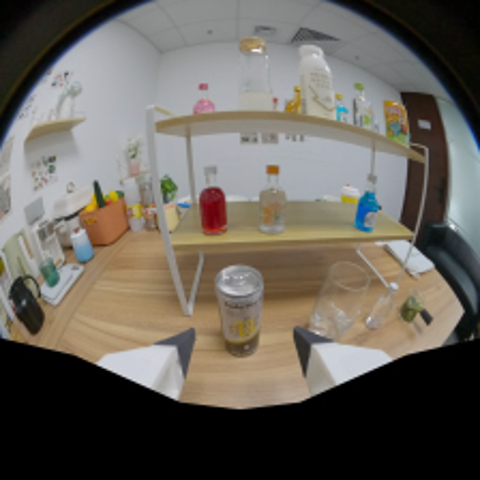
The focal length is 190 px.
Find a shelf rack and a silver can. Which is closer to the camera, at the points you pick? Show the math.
Shelf rack: at (283, 230), depth ≈ 27.9 cm
Silver can: at (238, 311), depth ≈ 19.7 cm
Depths: 19.7 < 27.9
Closer to the camera: silver can
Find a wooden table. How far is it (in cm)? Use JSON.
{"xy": [129, 305], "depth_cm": 34.5}
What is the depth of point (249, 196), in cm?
207.3
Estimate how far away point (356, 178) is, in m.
1.970
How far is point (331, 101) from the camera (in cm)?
17.5
